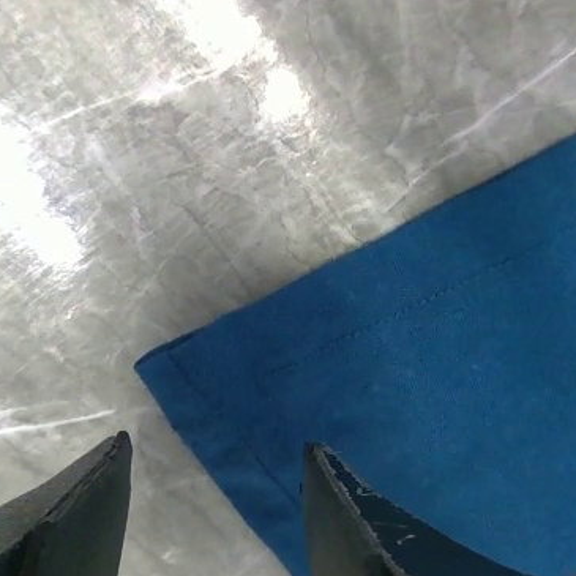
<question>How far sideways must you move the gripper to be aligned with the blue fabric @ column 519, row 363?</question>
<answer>Right by 7.9 centimetres</answer>
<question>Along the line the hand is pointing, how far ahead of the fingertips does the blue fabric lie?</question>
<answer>2.6 centimetres</answer>
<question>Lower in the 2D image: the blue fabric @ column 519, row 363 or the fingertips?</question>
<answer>The fingertips</answer>
